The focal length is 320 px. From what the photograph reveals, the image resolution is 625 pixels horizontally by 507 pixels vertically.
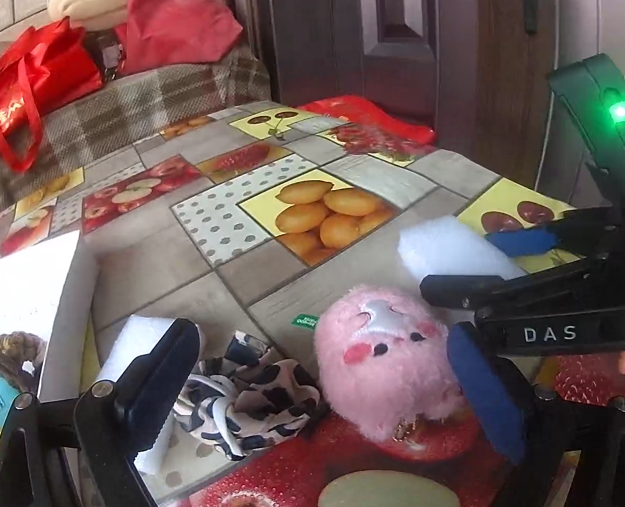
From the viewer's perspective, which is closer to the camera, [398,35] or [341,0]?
[398,35]

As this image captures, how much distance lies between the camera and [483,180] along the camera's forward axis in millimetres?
286

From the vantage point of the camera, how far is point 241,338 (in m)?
0.154

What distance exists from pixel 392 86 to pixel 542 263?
0.605 metres

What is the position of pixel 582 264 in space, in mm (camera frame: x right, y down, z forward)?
(115, 6, 100)

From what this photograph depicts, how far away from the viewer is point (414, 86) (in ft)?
1.980

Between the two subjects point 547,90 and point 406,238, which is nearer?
point 406,238

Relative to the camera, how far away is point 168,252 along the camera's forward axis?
0.251 meters

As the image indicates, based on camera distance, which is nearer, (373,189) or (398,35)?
(373,189)

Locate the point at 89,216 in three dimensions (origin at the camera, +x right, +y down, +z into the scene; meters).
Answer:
(-0.270, -0.041, 0.316)

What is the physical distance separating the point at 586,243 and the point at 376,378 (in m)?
0.145

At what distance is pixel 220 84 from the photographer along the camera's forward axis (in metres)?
0.607

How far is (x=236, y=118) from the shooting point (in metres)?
0.519

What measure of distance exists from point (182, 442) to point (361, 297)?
115 mm

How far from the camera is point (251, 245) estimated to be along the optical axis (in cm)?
25.0

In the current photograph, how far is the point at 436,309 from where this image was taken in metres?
0.170

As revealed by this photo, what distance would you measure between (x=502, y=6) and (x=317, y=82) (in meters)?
0.561

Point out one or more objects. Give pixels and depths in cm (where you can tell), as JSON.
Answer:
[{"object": "red fabric tote bag", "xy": [15, 93]}, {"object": "fruit-patterned vinyl tablecloth", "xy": [244, 207], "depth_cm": 29.2}]
